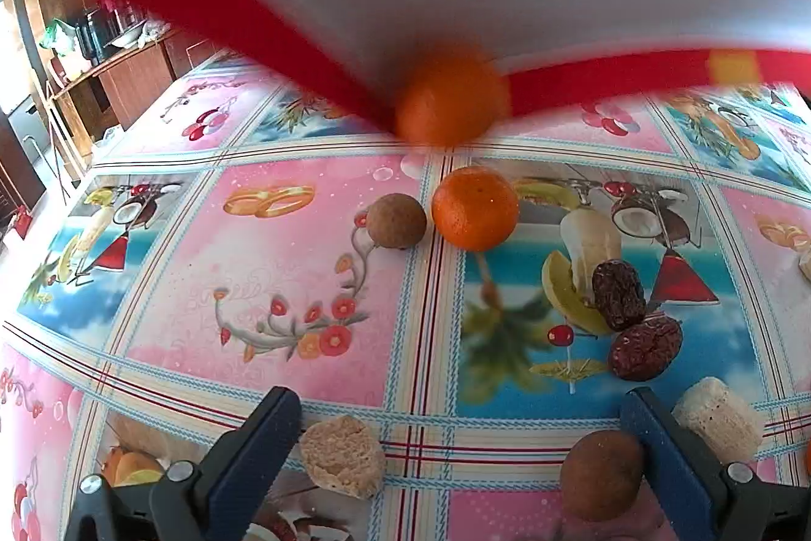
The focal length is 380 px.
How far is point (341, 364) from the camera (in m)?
0.118
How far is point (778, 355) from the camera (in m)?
0.116
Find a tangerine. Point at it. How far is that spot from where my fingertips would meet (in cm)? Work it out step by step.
Where the fingertips would meet: pixel (459, 384), depth ≈ 13.1 cm
Tangerine: pixel (475, 208), depth ≈ 12.8 cm
Forward = object depth − fingertip depth = 12.8 − 13.1 = -0.3 cm
Right of the fingertips ≈ 0.6 cm
Down from the fingertips ≈ -6.2 cm
Distance = √(forward² + right² + down²) = √((-0.3)² + 0.6² + (-6.2)²) = 6.2 cm
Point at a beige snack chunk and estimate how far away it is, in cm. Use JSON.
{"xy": [341, 455], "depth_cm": 8.9}
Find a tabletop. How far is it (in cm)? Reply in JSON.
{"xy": [316, 262], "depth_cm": 14.2}
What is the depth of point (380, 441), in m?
0.103
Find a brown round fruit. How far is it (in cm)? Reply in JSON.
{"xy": [599, 475], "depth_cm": 8.0}
